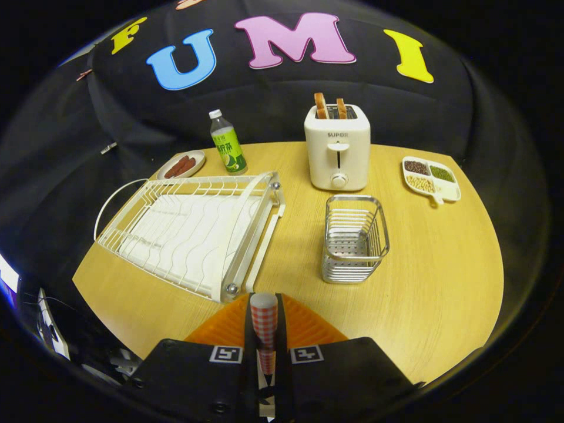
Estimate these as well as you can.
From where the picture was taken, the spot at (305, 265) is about 28.1 cm away.
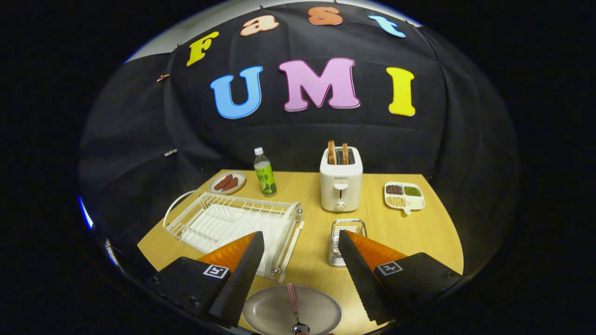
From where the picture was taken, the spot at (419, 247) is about 25.7 cm away.
